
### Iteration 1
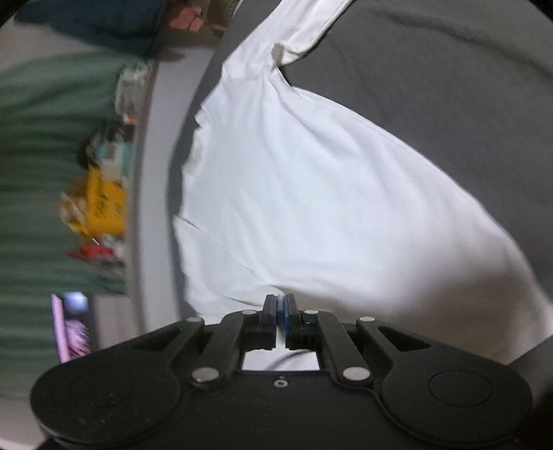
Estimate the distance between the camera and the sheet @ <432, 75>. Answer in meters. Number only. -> 0.115
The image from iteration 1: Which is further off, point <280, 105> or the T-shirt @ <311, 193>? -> point <280, 105>

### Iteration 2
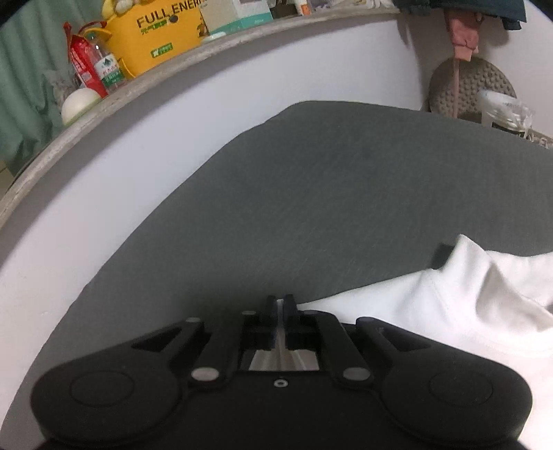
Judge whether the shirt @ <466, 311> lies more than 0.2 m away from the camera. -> no
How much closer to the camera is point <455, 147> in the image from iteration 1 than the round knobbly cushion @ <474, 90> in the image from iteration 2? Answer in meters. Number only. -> 0.639

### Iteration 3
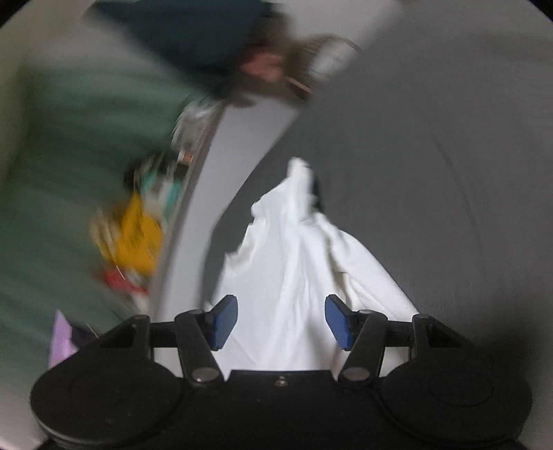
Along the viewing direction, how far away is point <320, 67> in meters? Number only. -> 1.168

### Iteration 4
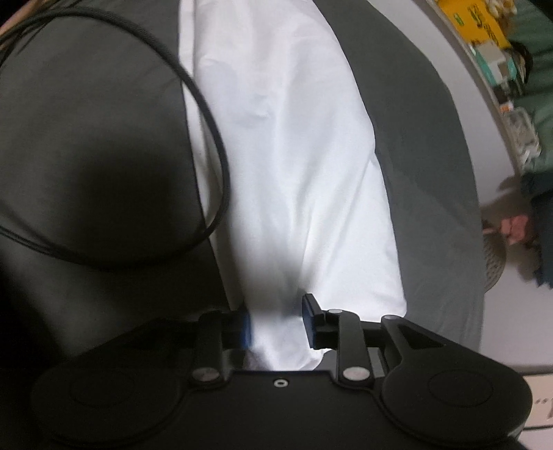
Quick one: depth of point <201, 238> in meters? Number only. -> 0.149
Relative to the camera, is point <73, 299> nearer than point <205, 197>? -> yes
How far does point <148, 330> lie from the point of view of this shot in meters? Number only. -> 0.076
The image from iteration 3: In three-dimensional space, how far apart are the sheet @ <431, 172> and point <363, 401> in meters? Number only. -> 0.190
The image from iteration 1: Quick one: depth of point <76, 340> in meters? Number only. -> 0.708
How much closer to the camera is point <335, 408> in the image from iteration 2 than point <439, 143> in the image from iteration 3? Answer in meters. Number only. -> 0.132
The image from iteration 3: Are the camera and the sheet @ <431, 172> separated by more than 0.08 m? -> yes
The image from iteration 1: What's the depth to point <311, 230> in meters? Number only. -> 0.220
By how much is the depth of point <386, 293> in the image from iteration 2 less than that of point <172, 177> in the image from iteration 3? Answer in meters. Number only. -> 1.068
